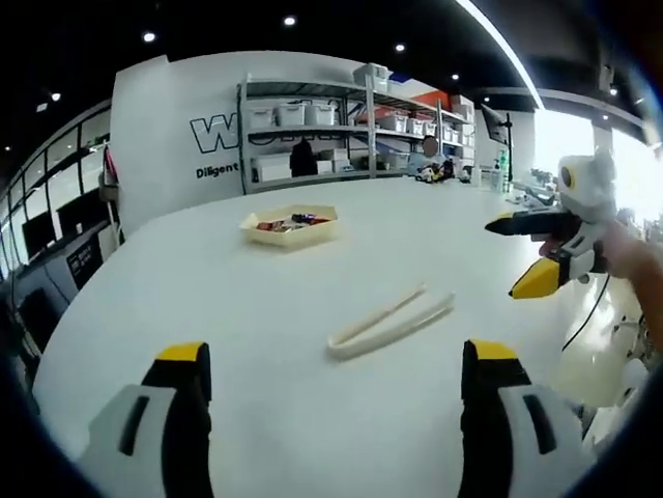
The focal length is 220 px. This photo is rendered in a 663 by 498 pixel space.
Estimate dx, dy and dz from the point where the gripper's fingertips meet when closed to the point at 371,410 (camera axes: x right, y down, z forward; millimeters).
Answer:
(26, 59, -7)

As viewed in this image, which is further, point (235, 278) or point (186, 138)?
point (186, 138)

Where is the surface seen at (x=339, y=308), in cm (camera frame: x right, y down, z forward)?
(0.3, 6.2, 22.4)

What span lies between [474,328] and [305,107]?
2.428 m

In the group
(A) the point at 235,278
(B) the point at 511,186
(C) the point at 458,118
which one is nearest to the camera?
(A) the point at 235,278

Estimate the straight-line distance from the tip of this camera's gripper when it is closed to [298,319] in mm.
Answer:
95

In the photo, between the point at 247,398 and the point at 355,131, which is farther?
the point at 355,131

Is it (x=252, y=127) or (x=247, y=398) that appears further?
(x=252, y=127)

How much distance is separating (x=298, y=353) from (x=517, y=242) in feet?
1.547

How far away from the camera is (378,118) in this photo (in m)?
2.691

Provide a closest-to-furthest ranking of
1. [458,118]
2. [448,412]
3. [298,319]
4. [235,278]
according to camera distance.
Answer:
[448,412]
[298,319]
[235,278]
[458,118]

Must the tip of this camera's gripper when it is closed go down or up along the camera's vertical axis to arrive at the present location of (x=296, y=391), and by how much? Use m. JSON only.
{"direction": "down", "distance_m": 0.054}

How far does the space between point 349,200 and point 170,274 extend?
570 millimetres

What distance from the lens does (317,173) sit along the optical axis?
8.150 feet

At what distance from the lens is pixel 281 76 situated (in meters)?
2.102

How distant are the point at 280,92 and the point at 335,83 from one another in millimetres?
653

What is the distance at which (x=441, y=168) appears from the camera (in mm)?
1480

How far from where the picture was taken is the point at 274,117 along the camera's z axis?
1.928 m

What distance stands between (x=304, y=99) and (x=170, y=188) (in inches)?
77.86

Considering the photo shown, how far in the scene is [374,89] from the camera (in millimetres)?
2171

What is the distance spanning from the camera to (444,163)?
1.474 m

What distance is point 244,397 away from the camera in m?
0.125

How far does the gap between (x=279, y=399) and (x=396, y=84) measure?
3.386m

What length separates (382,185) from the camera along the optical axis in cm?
105.7

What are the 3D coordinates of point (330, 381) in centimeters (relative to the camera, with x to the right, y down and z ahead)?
(-0.4, 9.9, 14.3)

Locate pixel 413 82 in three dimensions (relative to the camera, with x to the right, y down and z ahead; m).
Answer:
(1.451, -3.113, 3.031)

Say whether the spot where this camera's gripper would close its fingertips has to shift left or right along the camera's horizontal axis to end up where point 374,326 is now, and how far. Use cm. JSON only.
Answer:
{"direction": "right", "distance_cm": 3.9}
